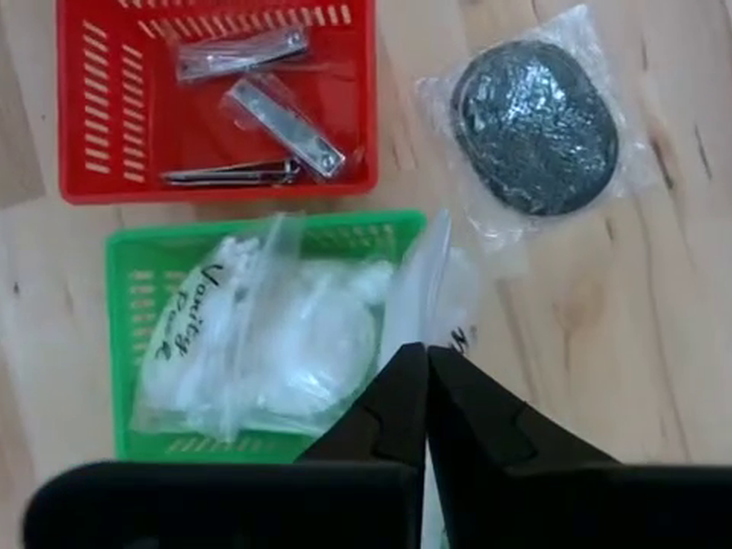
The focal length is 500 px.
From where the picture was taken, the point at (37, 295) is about 30.1 cm away.
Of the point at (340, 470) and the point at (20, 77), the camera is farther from the point at (20, 77).
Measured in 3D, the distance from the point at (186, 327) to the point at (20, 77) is 21.6 cm.
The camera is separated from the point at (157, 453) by 23.3 cm.
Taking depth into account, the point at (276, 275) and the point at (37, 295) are 17.9 cm apart.
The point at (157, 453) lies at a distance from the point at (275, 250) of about 11.2 cm.
